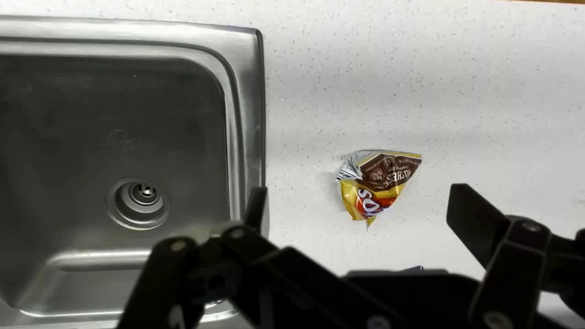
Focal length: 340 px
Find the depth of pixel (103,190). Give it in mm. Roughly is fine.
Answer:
Around 602 millimetres.
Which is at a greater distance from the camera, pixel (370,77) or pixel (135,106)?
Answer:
Looks like pixel (135,106).
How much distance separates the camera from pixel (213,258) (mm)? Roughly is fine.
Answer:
I'd estimate 112 millimetres.
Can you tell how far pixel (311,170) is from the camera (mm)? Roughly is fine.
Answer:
Pixel (311,170) sits about 462 millimetres away.
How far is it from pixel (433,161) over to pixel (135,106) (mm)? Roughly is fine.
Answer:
Somewhere around 458 millimetres.
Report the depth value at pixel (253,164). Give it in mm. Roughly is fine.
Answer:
Pixel (253,164) sits about 449 millimetres away.
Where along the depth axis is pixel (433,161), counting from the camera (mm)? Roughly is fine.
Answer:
469 millimetres from the camera.
